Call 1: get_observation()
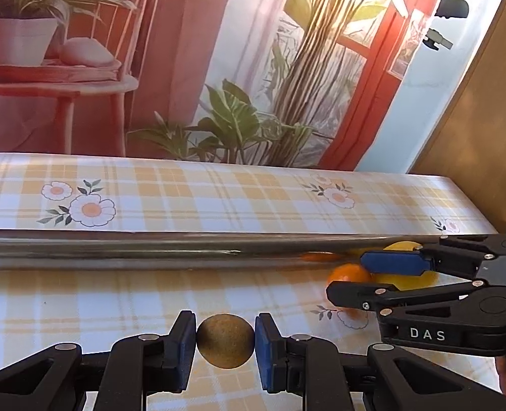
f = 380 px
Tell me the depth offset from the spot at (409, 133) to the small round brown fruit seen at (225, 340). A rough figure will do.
-933 mm.
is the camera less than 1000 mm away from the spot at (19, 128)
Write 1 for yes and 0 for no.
1
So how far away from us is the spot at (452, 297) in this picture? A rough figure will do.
195 mm.
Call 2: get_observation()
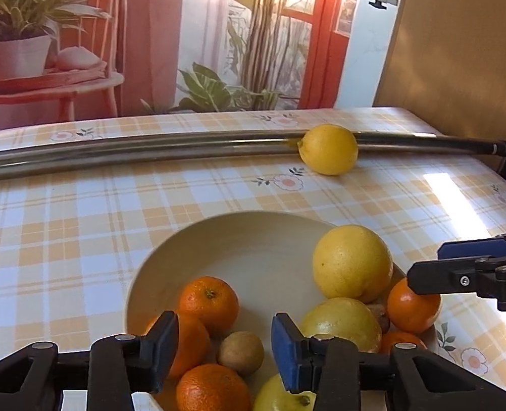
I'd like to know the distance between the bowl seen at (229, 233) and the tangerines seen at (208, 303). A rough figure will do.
80 mm.
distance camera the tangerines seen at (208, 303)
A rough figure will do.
207 mm.
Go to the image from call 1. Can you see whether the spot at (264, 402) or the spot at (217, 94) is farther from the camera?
The spot at (217, 94).
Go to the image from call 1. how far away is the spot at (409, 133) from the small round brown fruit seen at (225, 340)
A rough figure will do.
1090 mm.
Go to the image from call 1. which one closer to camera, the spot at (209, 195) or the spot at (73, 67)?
The spot at (209, 195).
